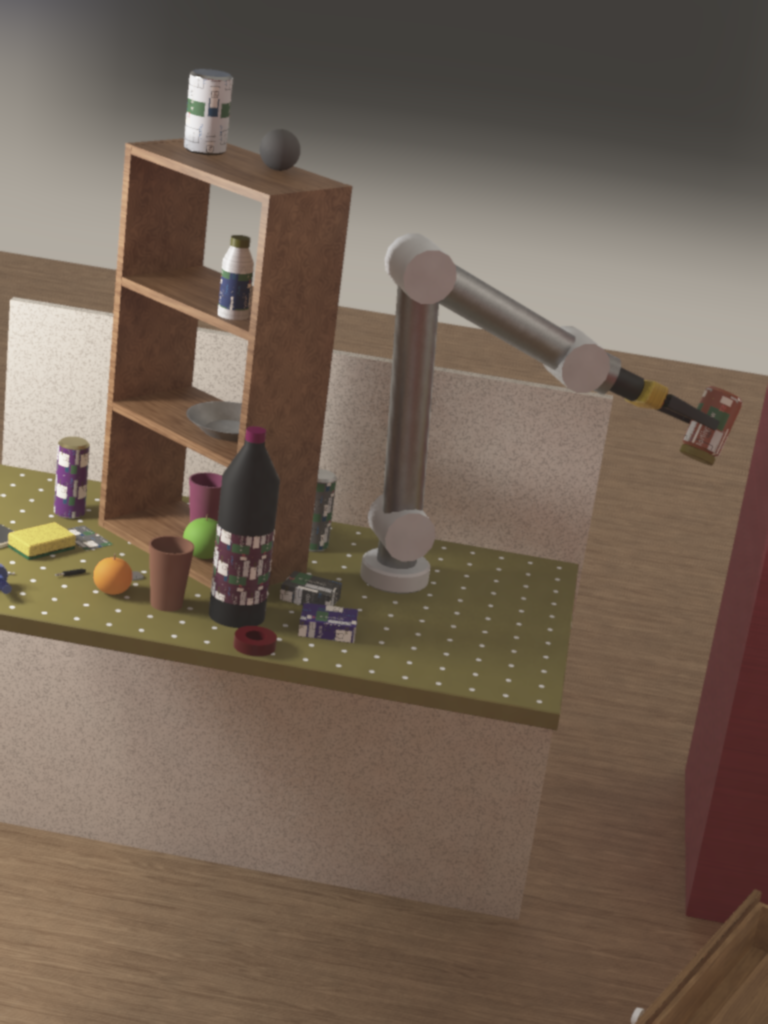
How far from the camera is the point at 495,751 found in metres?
3.613

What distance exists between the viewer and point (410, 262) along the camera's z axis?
2.870 m

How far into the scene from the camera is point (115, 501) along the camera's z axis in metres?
3.191

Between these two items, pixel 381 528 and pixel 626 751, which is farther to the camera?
pixel 626 751

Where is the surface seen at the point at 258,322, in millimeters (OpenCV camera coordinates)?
(-188, -284, 2828)

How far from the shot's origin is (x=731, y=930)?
113.74 inches

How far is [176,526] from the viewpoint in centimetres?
320.1

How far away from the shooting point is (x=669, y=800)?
167.29 inches

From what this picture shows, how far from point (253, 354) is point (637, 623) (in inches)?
97.59

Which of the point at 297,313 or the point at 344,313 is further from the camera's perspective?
the point at 344,313

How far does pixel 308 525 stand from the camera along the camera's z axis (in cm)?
308.1

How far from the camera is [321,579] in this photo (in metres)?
3.042

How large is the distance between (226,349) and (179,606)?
633 mm

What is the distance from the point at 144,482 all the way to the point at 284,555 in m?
0.319

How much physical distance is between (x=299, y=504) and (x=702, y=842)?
4.084ft

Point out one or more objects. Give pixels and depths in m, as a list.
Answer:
- ball (280,149): 2.867 m
- can (71,477): 3.172 m

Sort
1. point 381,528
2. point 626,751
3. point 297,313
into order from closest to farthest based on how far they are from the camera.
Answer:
1. point 297,313
2. point 381,528
3. point 626,751

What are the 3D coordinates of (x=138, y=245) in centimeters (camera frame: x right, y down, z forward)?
(-39.4, -42.7, 302.6)
